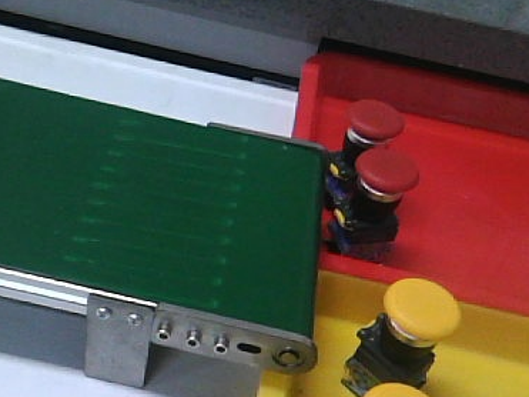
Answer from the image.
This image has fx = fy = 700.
(1) After a left-right mirror of this image, would the round red mushroom-head button at pixel (x=377, y=120) sit in the right or left half?
Solution: left
(2) On which side should I place a label so it stays clear of the red tray at pixel (x=528, y=226), left or right?
Solution: left
(3) If the goal is to get the round red mushroom-head button at pixel (x=377, y=120) nearer the photo's vertical midline, should I tap its left or right side?
Solution: right
(4) Which side should I shove the red tray at pixel (x=528, y=226) from, left or right, so it slides out of the frame across the more distant side edge?
Solution: right
